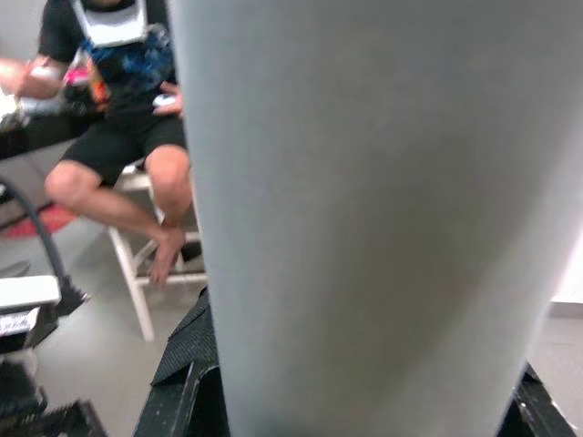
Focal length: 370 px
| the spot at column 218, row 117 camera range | 47 millimetres |
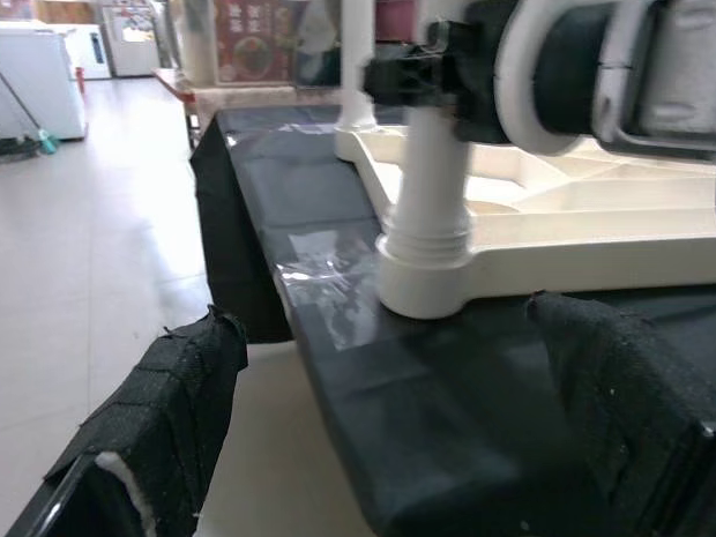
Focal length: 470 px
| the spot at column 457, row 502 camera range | 174 millimetres |
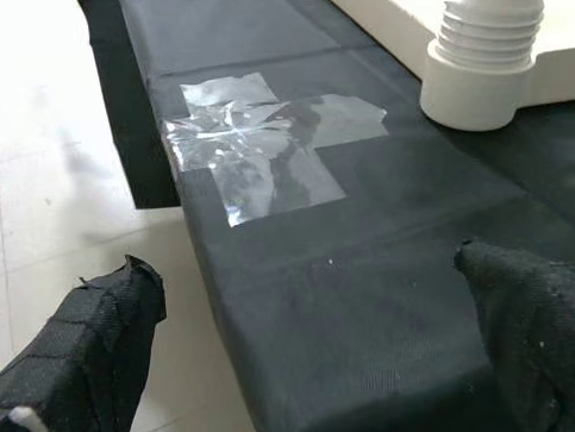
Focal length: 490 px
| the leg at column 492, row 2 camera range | 216 millimetres |
